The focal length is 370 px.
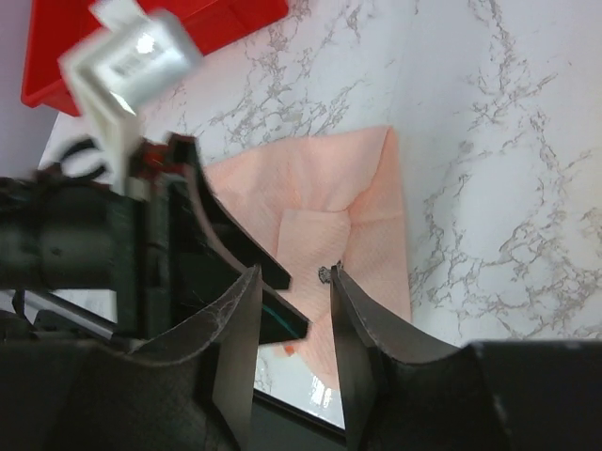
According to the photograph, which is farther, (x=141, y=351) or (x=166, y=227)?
(x=166, y=227)

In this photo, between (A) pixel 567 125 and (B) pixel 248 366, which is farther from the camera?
(A) pixel 567 125

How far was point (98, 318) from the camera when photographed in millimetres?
488

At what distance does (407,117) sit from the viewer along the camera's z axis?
14.76 inches

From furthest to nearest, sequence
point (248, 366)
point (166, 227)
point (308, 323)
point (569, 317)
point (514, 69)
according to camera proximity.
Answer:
point (514, 69)
point (569, 317)
point (308, 323)
point (166, 227)
point (248, 366)

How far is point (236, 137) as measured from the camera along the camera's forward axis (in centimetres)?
46.2

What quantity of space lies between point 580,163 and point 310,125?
0.259 metres

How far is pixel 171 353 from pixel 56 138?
70.1cm

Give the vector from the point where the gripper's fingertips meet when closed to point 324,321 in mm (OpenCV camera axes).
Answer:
(27, 71, 204)

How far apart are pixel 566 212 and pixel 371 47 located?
0.858 feet

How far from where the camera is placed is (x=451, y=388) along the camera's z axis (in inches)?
1.63

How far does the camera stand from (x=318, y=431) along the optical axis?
13.33 inches

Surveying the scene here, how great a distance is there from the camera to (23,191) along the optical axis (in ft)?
0.565

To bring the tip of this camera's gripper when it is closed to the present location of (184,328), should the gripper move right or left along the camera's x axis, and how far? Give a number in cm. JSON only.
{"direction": "left", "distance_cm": 2.6}

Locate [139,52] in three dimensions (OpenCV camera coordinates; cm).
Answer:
(-6.4, -7.0, 14.6)

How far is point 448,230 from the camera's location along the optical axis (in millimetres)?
334

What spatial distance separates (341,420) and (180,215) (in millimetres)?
267

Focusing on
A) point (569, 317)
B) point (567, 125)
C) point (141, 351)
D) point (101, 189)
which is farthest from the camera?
point (567, 125)

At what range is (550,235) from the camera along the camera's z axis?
300mm

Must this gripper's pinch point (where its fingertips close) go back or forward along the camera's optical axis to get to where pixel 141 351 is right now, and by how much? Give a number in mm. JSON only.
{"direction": "back", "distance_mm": 78}

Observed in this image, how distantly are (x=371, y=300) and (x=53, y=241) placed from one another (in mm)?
148

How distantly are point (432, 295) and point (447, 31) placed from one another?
0.272m

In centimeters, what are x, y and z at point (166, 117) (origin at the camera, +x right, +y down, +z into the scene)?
(-18.9, -15.5, 52.2)

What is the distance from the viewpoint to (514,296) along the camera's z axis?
0.988ft

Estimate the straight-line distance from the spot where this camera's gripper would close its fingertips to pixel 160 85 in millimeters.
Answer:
98

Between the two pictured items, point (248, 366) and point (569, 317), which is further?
point (569, 317)

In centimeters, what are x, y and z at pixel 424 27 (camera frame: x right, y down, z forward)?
(13.5, -21.3, 39.1)
